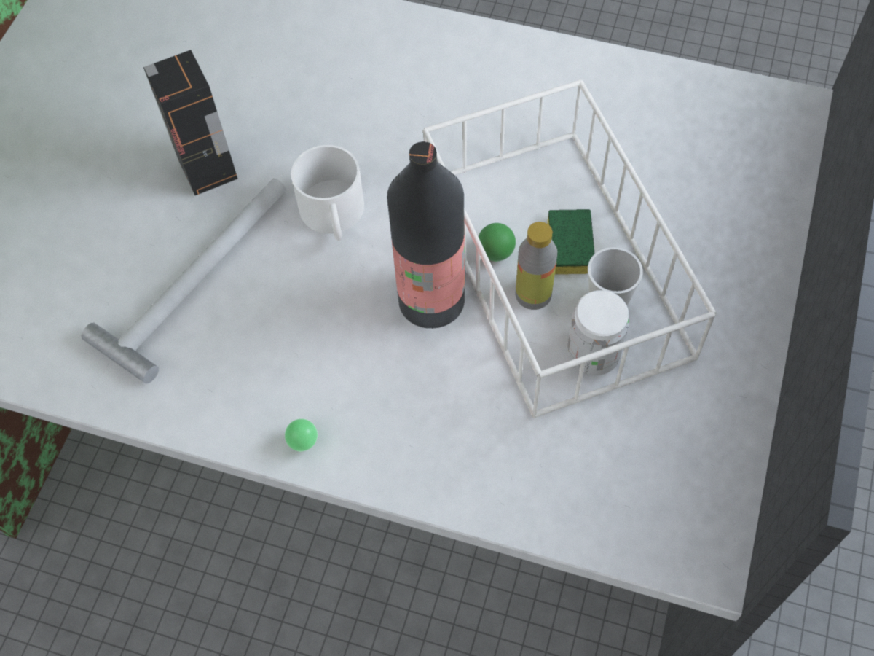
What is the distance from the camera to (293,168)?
4.763 ft

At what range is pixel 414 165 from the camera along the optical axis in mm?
1167

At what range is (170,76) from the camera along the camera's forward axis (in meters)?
1.38

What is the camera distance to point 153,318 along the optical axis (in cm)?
140.9

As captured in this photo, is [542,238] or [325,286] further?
[325,286]

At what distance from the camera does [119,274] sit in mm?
1471

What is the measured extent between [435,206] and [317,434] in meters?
0.33

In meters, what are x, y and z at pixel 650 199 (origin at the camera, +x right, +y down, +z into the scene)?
(0.267, -0.161, 1.364)

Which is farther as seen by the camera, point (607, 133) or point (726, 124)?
point (726, 124)

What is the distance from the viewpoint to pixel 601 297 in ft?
4.30

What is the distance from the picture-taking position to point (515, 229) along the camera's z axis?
149.0 centimetres

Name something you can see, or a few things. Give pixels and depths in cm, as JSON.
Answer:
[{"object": "cup", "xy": [615, 272], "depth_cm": 140.6}, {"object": "box", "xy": [191, 121], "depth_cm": 140.9}]

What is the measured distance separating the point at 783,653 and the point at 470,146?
3.652ft

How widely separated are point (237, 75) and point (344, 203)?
338 millimetres

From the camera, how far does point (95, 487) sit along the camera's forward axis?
2.17 metres

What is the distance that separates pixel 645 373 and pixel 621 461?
121 mm

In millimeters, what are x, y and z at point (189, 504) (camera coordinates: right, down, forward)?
(-489, 347, 2147)

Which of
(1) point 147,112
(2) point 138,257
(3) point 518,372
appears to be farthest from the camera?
(1) point 147,112
